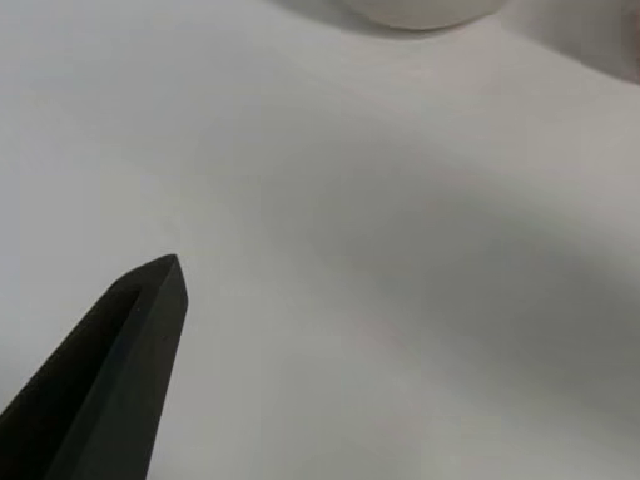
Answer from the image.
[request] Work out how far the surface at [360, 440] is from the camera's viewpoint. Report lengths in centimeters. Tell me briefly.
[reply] About 28.5 cm from the camera.
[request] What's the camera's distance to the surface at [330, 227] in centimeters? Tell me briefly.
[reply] Depth: 33.8 cm.
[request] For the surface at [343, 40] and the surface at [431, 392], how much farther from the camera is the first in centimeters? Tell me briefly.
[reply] Roughly 10.5 cm.
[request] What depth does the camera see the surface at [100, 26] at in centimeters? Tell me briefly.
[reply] Its depth is about 43.0 cm.
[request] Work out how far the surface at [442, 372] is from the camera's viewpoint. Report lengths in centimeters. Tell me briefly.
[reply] It's 29.2 cm away.
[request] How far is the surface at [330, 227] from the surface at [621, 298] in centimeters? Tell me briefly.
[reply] It comes to 12.1 cm.
